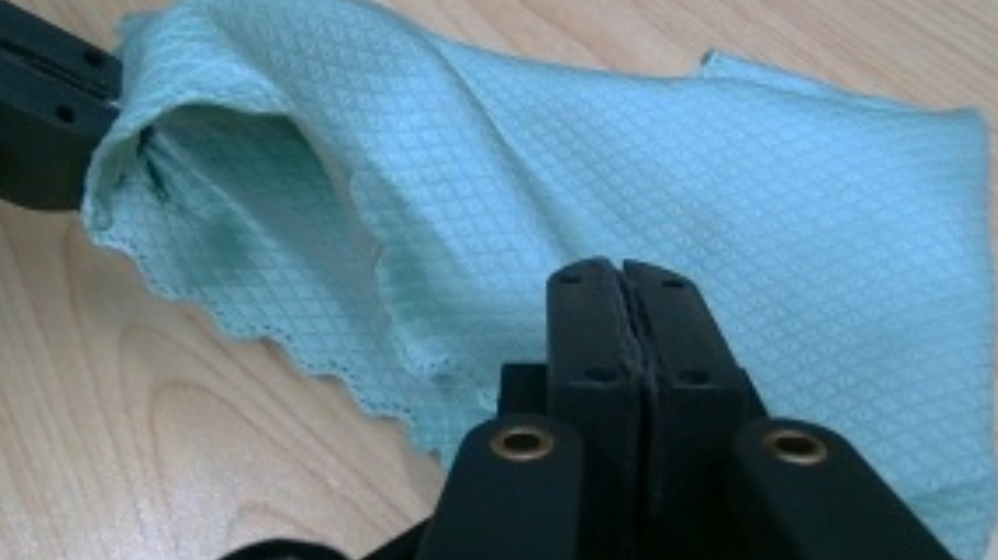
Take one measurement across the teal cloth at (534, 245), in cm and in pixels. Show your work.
Physical size ≈ 13.3 cm
Opposite edges: (96, 159), (993, 335)
Size in the image = sqrt((993 - 96)^2 + (335 - 159)^2) = 914 px
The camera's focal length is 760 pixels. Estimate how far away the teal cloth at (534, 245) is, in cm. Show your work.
Depth = focal length * physical size / size in the image = 760 * 13.3 / 914 = 11.1 cm
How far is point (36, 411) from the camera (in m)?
0.136
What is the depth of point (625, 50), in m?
0.175
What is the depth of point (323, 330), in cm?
12.1
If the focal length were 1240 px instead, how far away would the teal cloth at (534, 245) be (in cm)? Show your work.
Depth = focal length * physical size / size in the image = 1240 * 13.3 / 914 = 18.0 cm
